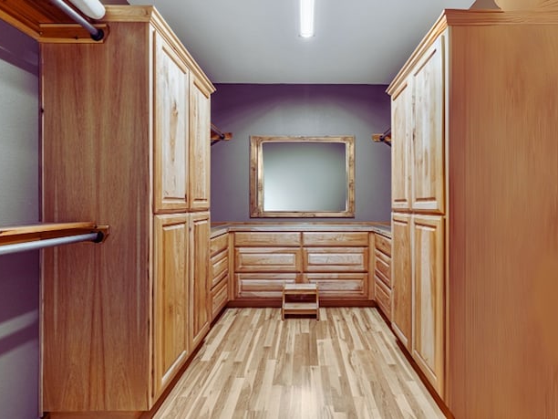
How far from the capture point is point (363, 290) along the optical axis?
4.11m

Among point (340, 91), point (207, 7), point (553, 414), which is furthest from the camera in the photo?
point (340, 91)

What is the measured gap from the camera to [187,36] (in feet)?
11.5

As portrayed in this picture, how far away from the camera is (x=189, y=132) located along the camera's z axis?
8.30 ft

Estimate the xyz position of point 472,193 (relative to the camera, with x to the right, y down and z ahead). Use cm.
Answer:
(92, -8, 184)

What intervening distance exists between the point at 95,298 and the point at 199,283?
1002mm

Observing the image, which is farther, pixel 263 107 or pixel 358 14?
pixel 263 107

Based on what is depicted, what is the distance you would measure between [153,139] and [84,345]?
105 cm

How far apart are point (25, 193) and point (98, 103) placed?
0.54 metres

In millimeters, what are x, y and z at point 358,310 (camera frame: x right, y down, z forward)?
(838, 1063, 4053)

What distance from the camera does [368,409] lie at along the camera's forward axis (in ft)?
6.74

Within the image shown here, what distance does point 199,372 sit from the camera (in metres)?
2.53

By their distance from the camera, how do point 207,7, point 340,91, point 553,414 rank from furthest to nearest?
point 340,91 → point 207,7 → point 553,414

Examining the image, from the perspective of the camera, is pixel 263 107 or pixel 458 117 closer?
pixel 458 117

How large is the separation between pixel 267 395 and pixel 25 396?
3.93 ft

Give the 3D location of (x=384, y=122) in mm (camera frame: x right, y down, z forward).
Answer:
(1300, -1068, 4759)

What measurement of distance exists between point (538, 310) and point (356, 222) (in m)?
3.04

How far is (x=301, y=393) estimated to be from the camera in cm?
222

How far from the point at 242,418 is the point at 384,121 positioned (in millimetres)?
3821

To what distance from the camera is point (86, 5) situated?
1.64m

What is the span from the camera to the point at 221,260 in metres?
3.78

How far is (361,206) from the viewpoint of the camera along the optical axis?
4.78 metres

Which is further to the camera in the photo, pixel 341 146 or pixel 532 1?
pixel 341 146
